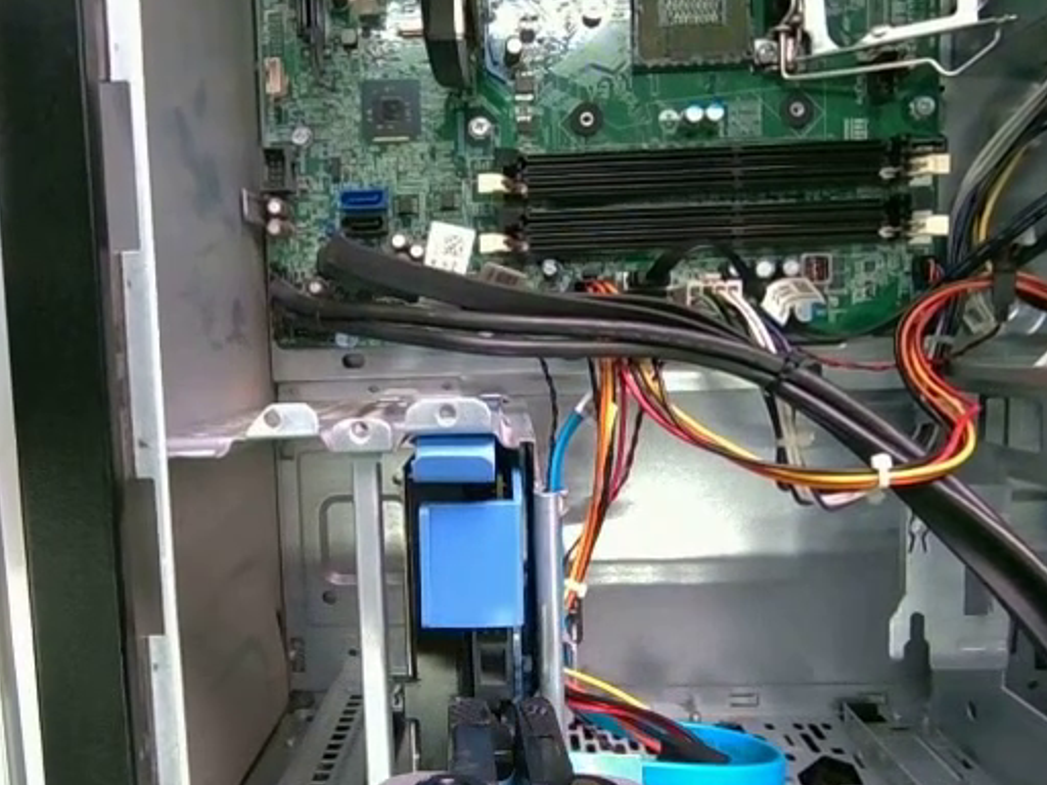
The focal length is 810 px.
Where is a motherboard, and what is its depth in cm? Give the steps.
Location: (547, 101)
Edges: (262, 123), (939, 123)
Apparent size = 939 - 262 = 677 px
True size ≈ 24.4 cm
Depth = focal length · true size / apparent size = 810 · 24.4 / 677 = 29.2 cm
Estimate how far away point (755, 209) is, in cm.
28.7
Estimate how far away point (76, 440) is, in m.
0.153
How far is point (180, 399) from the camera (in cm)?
23.2
